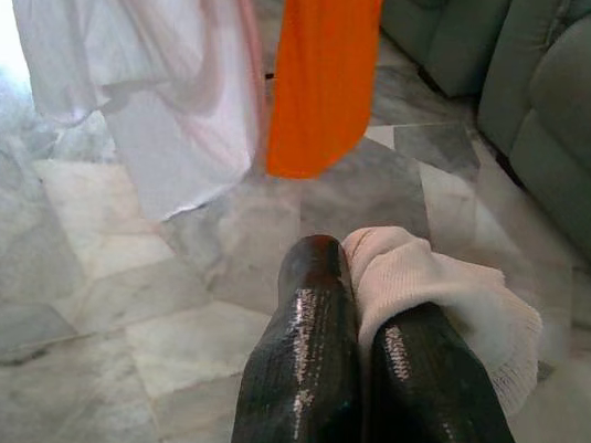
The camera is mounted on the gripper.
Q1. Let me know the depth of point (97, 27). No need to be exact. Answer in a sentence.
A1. From the viewpoint of this photo, point (97, 27) is 55 centimeters away.

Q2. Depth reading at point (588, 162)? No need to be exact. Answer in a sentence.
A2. Relative to the camera, point (588, 162) sits at a depth of 86 centimeters.

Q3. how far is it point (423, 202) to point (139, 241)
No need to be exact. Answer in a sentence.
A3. Point (139, 241) lies at a distance from point (423, 202) of about 67 centimeters.

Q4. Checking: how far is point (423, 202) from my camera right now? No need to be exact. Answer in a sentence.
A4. As far as I can tell, point (423, 202) is 109 centimeters from the camera.

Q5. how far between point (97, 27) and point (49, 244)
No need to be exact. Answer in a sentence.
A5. Point (97, 27) and point (49, 244) are 57 centimeters apart.

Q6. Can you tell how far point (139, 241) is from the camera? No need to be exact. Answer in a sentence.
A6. In this image, the depth of point (139, 241) is roughly 98 centimeters.

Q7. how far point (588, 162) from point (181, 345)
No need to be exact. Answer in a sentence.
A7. Taking depth into account, point (588, 162) and point (181, 345) are 87 centimeters apart.

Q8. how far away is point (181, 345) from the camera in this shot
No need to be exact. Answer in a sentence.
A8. Measured from the camera, point (181, 345) is 84 centimeters away.

